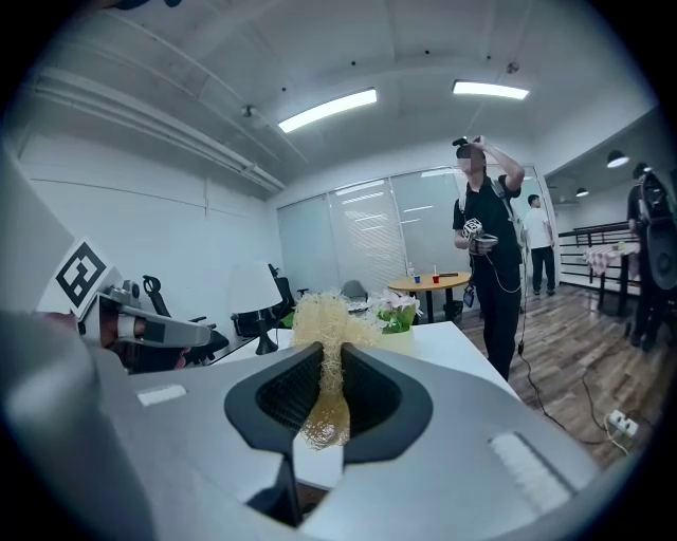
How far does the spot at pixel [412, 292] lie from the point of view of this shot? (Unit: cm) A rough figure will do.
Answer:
Approximately 161 cm.
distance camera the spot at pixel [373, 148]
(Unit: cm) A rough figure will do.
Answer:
Approximately 228 cm.
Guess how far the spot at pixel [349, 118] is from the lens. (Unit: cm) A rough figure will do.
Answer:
Approximately 209 cm.
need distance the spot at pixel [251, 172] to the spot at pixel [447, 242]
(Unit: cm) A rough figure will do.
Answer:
Approximately 321 cm.
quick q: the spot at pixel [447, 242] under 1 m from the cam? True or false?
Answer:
False.
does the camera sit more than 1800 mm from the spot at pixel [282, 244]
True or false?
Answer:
True.
